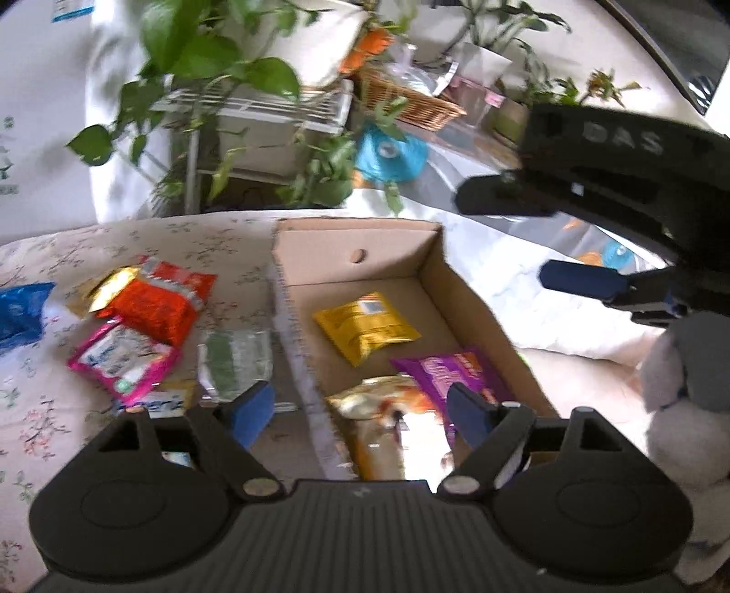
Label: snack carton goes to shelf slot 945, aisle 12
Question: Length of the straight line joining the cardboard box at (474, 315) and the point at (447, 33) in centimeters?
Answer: 66.2 cm

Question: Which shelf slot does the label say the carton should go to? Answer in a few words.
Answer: Shelf slot 945

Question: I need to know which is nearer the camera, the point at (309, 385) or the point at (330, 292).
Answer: the point at (309, 385)

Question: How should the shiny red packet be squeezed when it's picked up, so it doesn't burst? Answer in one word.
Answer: Gently

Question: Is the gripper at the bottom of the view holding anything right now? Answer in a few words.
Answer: No, it looks empty.

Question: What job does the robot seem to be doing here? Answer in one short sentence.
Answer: It seems to be sorting small packets into a cardboard box.

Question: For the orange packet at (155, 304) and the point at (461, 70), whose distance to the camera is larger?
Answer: the point at (461, 70)

